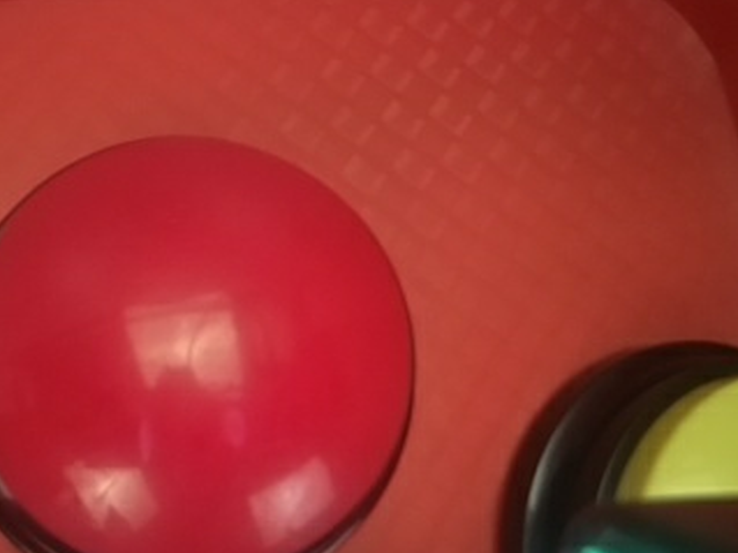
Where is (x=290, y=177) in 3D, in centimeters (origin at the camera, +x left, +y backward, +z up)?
(1.3, -12.9, 1.7)

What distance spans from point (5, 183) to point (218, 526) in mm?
84

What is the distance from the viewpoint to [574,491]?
5.70 inches

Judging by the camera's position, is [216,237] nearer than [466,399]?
Yes

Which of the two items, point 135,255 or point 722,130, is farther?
point 722,130

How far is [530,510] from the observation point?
15.1 cm

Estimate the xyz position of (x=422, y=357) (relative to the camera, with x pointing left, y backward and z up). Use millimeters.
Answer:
(-11, -162, -17)

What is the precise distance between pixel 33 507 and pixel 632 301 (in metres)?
0.14

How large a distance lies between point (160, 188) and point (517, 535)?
101 millimetres

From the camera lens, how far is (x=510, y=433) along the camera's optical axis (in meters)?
0.16

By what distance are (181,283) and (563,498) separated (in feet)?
0.28

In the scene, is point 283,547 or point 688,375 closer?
point 283,547

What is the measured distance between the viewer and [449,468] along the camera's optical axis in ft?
0.52

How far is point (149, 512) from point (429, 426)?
6.9 centimetres

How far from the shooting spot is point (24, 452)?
0.341ft

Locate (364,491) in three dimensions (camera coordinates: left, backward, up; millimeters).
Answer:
(0, -121, -34)

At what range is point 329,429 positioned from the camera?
116mm

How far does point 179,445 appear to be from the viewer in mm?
107

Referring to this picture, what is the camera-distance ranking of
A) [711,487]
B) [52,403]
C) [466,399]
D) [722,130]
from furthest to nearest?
[722,130]
[466,399]
[711,487]
[52,403]

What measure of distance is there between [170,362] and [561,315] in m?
0.10

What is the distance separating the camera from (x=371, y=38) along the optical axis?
0.18m

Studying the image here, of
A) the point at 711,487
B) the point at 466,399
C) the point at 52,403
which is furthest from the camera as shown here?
the point at 466,399

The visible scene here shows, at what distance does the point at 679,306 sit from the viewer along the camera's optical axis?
0.18m
